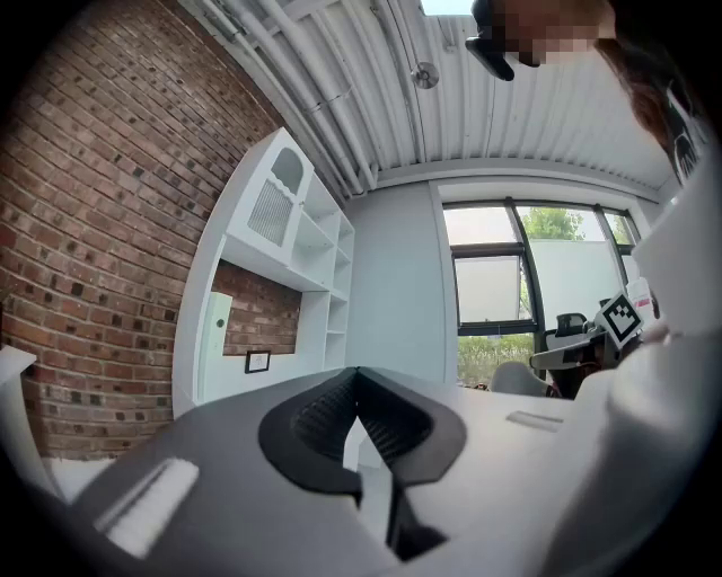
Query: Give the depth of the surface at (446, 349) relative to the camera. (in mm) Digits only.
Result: 1250
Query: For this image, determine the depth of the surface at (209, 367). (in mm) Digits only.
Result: 363
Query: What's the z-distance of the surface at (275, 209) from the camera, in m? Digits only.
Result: 0.663
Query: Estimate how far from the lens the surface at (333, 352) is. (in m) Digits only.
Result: 1.236
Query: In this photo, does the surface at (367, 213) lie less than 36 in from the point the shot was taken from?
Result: no
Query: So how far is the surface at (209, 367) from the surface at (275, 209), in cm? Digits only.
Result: 64.5
